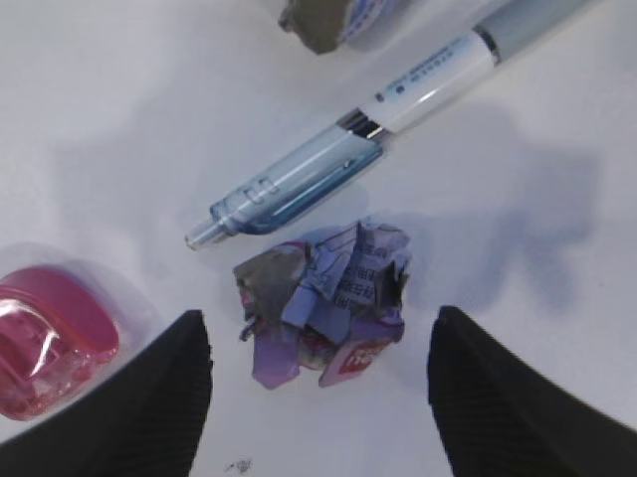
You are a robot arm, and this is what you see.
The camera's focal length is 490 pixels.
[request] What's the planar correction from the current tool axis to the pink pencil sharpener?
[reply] I'd say 7.0 centimetres left and 1.2 centimetres down.
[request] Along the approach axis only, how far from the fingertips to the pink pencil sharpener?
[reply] The pink pencil sharpener: 1.2 centimetres.
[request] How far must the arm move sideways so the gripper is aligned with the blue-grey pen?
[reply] For the blue-grey pen: 0.9 centimetres left.
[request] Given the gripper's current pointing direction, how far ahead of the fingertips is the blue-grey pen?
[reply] Looks like 2.3 centimetres.
